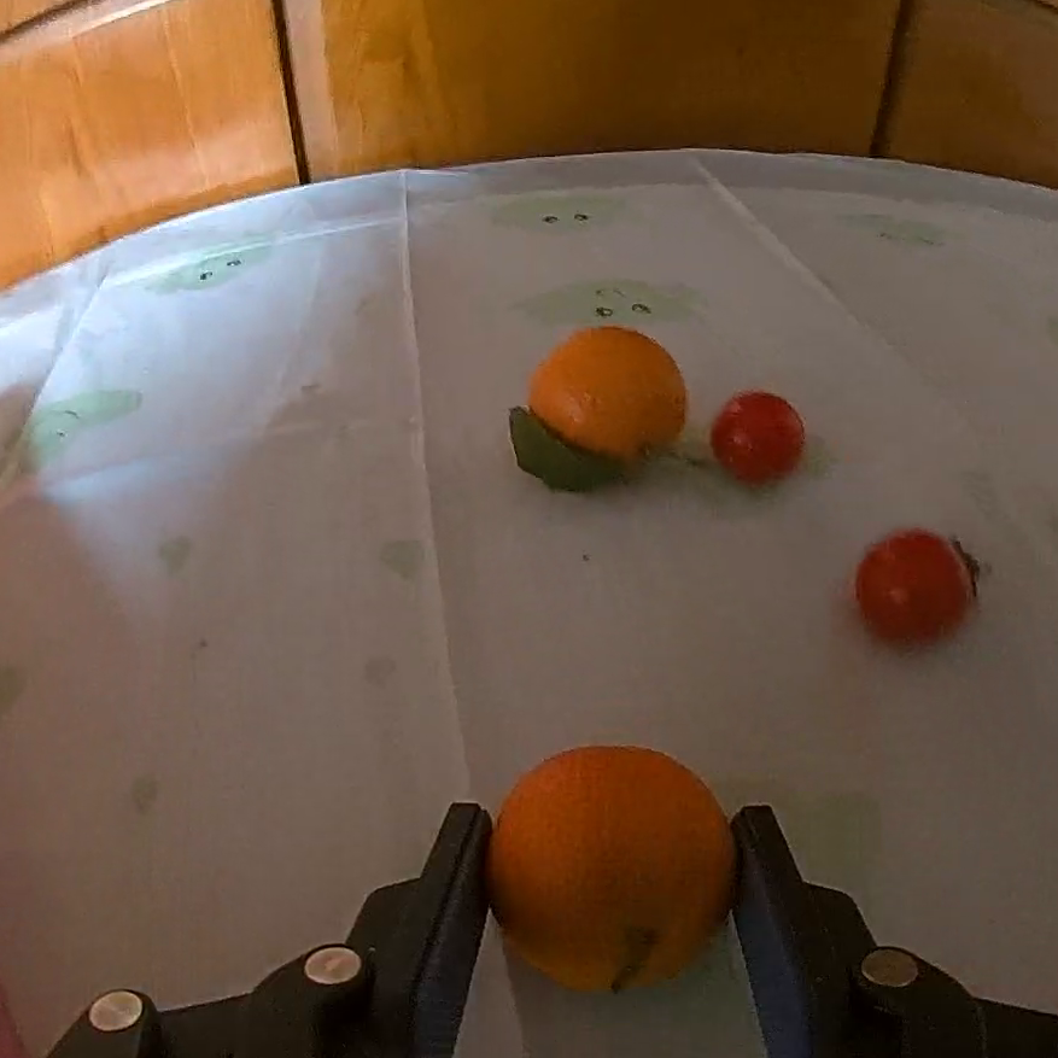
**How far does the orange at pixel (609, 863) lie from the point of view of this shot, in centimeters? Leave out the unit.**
9.5

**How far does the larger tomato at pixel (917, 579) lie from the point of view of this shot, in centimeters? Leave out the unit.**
15.8

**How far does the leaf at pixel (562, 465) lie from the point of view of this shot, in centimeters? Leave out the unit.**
18.7

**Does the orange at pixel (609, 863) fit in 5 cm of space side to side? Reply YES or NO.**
YES.

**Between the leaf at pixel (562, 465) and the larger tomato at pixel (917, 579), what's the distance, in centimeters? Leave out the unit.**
9.2

